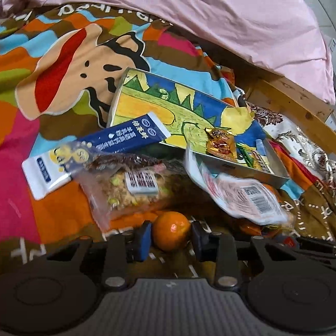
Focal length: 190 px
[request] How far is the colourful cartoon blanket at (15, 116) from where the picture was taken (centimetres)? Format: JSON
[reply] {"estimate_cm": 17.3}
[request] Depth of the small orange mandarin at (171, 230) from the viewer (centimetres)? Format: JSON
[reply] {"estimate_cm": 13.4}
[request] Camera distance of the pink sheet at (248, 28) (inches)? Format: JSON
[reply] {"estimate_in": 20.5}
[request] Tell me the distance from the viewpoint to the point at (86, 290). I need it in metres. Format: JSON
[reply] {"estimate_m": 0.050}
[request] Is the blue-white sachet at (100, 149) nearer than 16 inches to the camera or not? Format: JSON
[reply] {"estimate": true}
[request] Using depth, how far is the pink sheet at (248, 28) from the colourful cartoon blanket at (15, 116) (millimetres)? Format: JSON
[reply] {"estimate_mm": 740}
